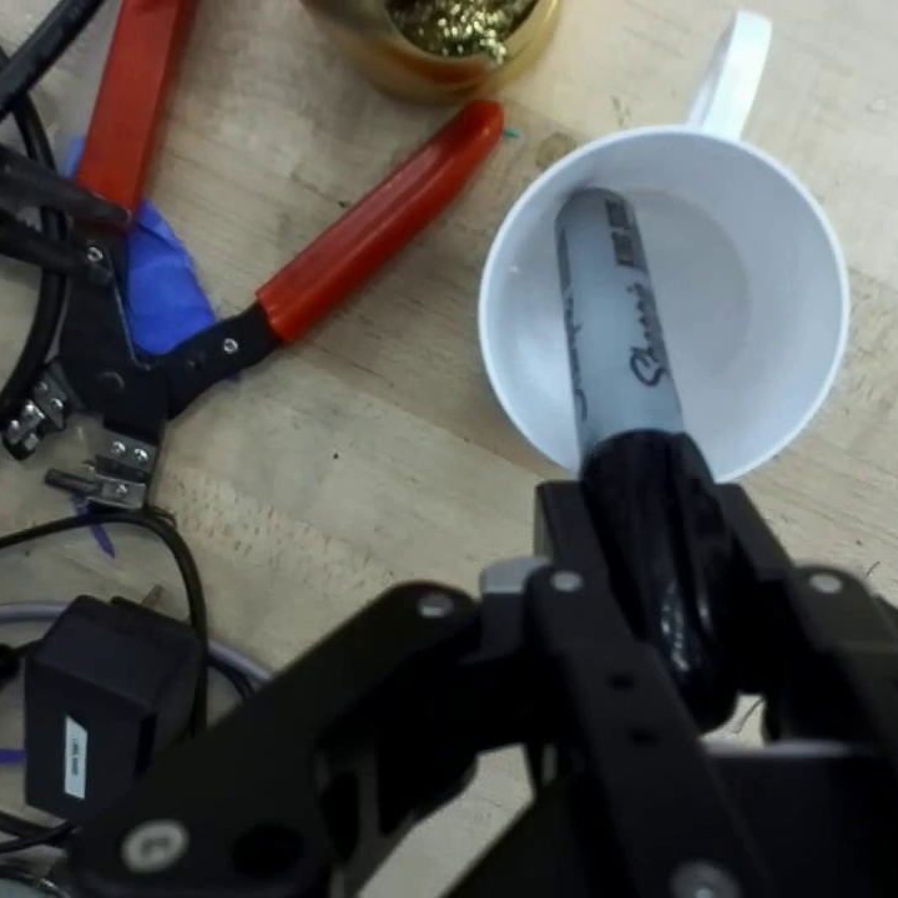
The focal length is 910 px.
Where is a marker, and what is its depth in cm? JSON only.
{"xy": [639, 404], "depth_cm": 16.9}
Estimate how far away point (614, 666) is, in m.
0.100
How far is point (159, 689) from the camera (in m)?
0.246
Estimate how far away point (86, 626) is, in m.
0.251
